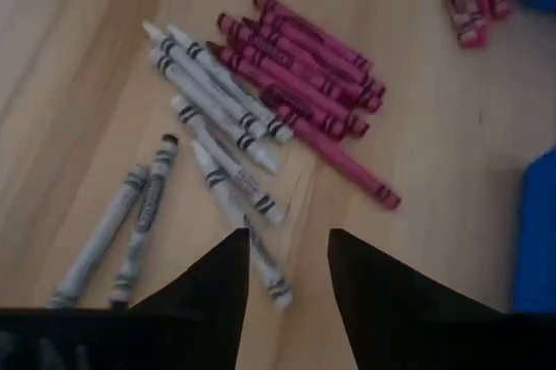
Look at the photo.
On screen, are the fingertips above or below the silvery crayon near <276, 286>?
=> above
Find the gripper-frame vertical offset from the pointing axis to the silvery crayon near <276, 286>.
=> 4.0 cm down
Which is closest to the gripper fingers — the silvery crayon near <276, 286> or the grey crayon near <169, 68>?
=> the silvery crayon
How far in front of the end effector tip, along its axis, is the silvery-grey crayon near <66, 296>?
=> approx. 2.2 cm
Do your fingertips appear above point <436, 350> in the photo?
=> yes
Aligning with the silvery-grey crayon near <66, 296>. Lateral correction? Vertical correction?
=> 9.5 cm left, 3.8 cm down
